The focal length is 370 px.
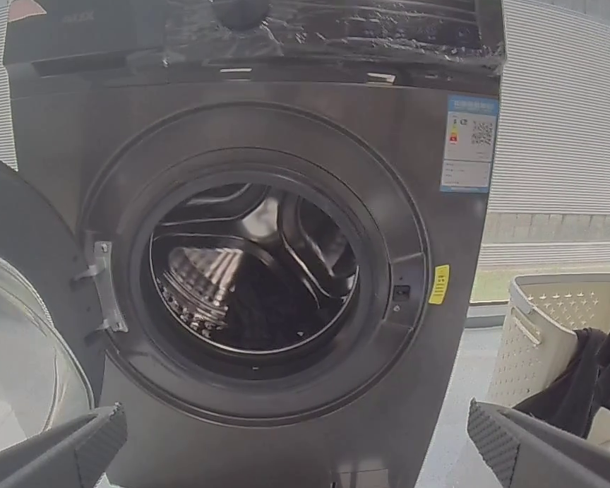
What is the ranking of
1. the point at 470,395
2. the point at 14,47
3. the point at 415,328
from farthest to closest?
the point at 470,395
the point at 415,328
the point at 14,47

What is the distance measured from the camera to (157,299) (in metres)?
0.507

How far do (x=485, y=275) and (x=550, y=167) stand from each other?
0.422 m

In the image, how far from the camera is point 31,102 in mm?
347

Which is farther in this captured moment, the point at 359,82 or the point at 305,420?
the point at 305,420

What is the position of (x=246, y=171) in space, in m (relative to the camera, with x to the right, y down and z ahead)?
(-0.065, -0.079, 0.395)

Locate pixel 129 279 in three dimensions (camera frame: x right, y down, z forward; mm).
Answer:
(-223, 47, 438)

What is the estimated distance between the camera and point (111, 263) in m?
0.430

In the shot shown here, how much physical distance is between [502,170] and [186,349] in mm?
1025

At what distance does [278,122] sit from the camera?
1.242 feet

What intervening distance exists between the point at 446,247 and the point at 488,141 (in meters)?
0.136

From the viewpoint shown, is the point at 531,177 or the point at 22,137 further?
the point at 531,177

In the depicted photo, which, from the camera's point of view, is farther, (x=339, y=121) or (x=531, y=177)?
(x=531, y=177)

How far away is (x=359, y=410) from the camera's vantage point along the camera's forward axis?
52.5 cm

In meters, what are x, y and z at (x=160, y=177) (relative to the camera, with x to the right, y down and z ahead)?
(-0.165, -0.075, 0.396)

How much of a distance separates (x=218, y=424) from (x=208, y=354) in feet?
0.363

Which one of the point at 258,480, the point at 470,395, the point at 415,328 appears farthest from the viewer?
the point at 470,395

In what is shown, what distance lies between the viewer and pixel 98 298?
0.411 metres

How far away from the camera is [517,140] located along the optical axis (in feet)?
3.313

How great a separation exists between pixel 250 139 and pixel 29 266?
26.9cm

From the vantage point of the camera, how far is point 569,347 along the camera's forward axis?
56.4 cm

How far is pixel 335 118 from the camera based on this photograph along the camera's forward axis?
0.374 metres

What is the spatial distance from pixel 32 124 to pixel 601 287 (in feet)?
3.921
